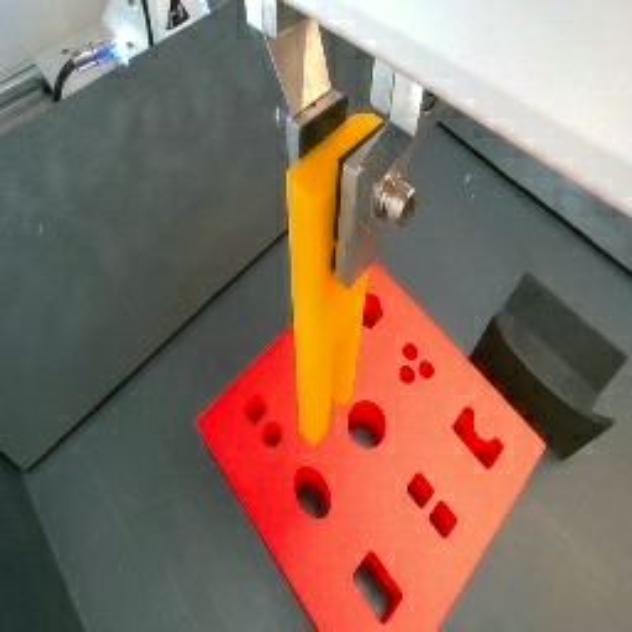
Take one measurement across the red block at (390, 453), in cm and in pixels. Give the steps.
True size ≈ 22.7 cm
Opposite edges: (276, 557), (477, 375)
Size in pixels = √((477 - 276)² + (557 - 375)²) = 271 px
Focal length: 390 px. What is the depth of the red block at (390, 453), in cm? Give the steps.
Distance = focal length · true size / size in pixels = 390 · 22.7 / 271 = 32.7 cm
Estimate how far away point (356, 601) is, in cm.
30.0
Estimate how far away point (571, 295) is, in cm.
47.7
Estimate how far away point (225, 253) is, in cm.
46.8
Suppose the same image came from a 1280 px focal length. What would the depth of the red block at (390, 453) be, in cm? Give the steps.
Distance = focal length · true size / size in pixels = 1280 · 22.7 / 271 = 107.2 cm
